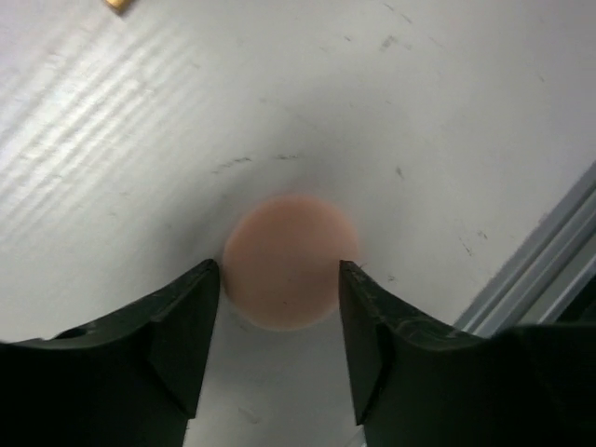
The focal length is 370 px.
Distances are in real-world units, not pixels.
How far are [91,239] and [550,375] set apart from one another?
143mm

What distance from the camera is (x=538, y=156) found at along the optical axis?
19.1 cm

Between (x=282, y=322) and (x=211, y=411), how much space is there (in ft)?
0.174

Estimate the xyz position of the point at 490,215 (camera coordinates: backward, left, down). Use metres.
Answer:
(-0.189, -0.104, -0.006)

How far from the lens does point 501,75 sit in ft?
0.573

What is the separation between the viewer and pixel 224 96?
14.0cm

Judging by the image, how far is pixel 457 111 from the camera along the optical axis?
6.75 inches

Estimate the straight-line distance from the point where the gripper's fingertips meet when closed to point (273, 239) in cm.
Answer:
1.2

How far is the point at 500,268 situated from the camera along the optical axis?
19.8 centimetres

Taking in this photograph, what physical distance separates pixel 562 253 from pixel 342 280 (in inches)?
6.07

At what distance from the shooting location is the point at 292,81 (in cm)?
14.7

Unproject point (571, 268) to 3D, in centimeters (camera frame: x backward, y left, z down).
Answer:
(-21.0, -16.2, 2.4)

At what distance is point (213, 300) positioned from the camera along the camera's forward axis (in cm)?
14.0

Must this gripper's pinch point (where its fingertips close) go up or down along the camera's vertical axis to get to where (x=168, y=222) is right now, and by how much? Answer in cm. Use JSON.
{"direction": "up", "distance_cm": 1.9}

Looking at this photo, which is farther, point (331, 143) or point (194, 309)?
point (331, 143)

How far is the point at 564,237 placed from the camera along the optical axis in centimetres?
20.8

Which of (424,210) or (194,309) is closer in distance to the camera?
(194,309)

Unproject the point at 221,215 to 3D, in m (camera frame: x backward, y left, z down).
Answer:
(-0.149, 0.028, -0.005)

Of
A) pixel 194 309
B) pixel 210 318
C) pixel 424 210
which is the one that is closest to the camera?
pixel 194 309

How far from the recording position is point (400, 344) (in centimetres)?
6.5

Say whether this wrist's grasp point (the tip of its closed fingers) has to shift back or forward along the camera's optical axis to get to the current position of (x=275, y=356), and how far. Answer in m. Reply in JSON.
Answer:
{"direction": "forward", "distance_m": 0.020}

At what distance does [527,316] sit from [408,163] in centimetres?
12.2

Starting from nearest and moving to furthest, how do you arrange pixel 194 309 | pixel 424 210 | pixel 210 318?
pixel 194 309
pixel 210 318
pixel 424 210

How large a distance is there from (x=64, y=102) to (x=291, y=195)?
89mm

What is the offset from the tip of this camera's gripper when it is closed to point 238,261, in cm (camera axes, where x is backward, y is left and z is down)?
(-0.1, 1.6, -0.3)

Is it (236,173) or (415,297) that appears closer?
(236,173)

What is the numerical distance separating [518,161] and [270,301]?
0.146 m
